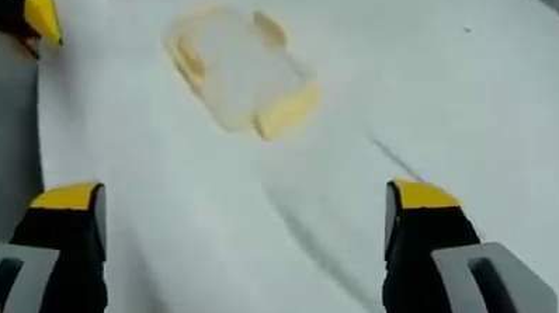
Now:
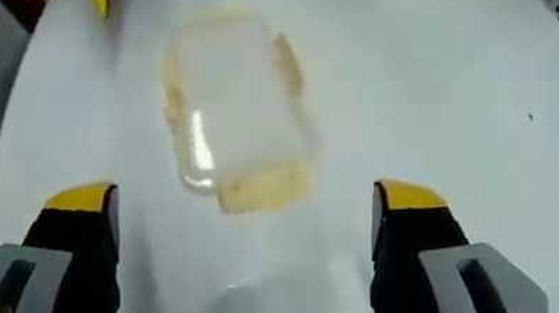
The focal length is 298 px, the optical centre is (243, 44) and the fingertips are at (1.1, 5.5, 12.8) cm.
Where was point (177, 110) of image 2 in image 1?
[200, 78]
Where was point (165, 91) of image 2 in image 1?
[178, 69]
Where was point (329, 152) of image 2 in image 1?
[324, 82]
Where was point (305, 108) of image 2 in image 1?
[294, 55]
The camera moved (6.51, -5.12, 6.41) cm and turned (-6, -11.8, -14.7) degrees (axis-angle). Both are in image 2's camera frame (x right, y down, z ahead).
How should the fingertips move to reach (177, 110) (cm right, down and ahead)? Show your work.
Same point in image 1: (200, 78)
Lens distortion: small
Without the rotation = (200, 78) rotated by (6, 11.8, 14.7) degrees = (258, 43)
Parallax in x = 258 − 177 = 81 px
Pixels from centre = 258 − 243 = 15 px
Depth = (focal length × move right − pixels from centre × move ahead) / parallax = (298 × 6.51 − 15 × 6.41) / 81 = (1939.98 − 96.15) / 81 = 1843.83 / 81 = 22.8 cm
Right of the camera ≈ -5.2 cm
Down from the camera ≈ 5.2 cm
Offset = (right, down, depth) − fingertips = (-5.2, 5.2, 22.8) − (1.1, 5.5, 12.8) = (-6.3, -0.3, 10.0) cm
Between the fingers? no
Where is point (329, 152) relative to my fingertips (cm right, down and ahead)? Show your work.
Same point in image 1: (324, 82)
Lens distortion: too large to triangulate
Estimated depth ≈ 21.6 cm
Right of the camera ≈ 6.8 cm
Down from the camera ≈ 8.4 cm
Offset = (right, down, depth) − fingertips = (6.8, 8.4, 21.6) − (1.1, 5.5, 12.8) = (5.7, 2.9, 8.8) cm
Between the fingers? no
